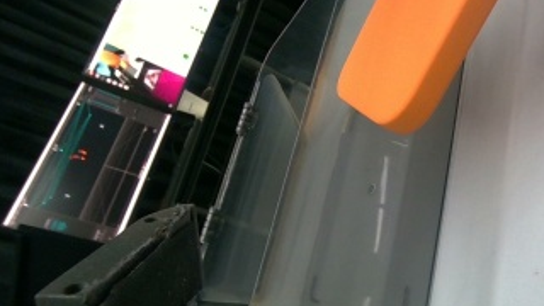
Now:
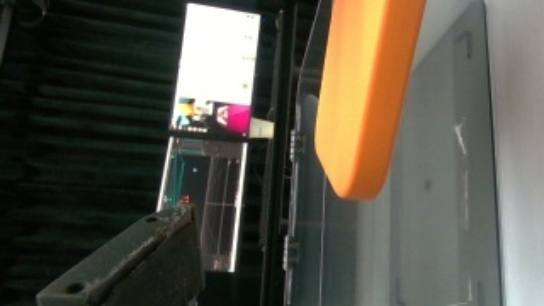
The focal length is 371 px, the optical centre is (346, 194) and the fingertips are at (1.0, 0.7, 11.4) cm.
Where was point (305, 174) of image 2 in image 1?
[247, 152]
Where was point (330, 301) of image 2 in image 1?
[240, 285]
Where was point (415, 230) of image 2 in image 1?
[347, 231]
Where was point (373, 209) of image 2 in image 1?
[302, 209]
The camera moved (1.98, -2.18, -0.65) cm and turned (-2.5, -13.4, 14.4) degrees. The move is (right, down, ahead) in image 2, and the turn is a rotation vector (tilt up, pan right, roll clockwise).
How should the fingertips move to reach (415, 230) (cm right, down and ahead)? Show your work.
Match in image 1: (347, 231)
Lens distortion: small
With the camera's turn undone = (347, 231) rotated by (2.5, 13.4, -14.4) degrees = (442, 203)
Shift in x = 442 − 415 = 27 px
Pixels from centre = 442 − 346 = 96 px
Depth = (focal length × move right − pixels from centre × move ahead) / shift = (371 × 1.98 − 96 × (-0.65)) / 27 = (734.58 − (-62.4)) / 27 = 796.98 / 27 = 29.5 cm
Right of the camera = (x − centre x) × depth / focal length = (415 − 346) × 29.5 / 371 = 5.5 cm
Down from the camera = (y − centre y) × depth / focal length = (230 − 194) × 29.5 / 371 = 2.9 cm
Offset = (right, down, depth) − fingertips = (5.5, 2.9, 29.5) − (1.0, 0.7, 11.4) = (4.5, 2.2, 18.1) cm
Between the fingers? no
